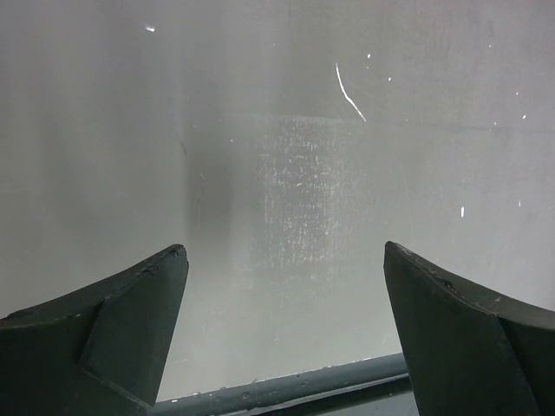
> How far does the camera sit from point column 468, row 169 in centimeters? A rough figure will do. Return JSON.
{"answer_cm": 26}
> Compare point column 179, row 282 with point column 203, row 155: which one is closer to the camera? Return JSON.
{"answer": "point column 179, row 282"}
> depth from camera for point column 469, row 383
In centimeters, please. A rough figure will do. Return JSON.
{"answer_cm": 8}
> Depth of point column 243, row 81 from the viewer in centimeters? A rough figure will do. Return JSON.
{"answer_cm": 19}
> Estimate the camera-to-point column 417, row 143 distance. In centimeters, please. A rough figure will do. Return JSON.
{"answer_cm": 24}
